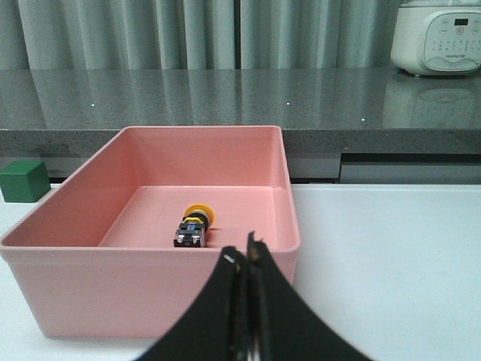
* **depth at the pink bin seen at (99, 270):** 11.6 inches.
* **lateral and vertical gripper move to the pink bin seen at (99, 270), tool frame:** Left: 4.5 inches, then down: 4.1 inches.
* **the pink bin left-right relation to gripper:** Left.
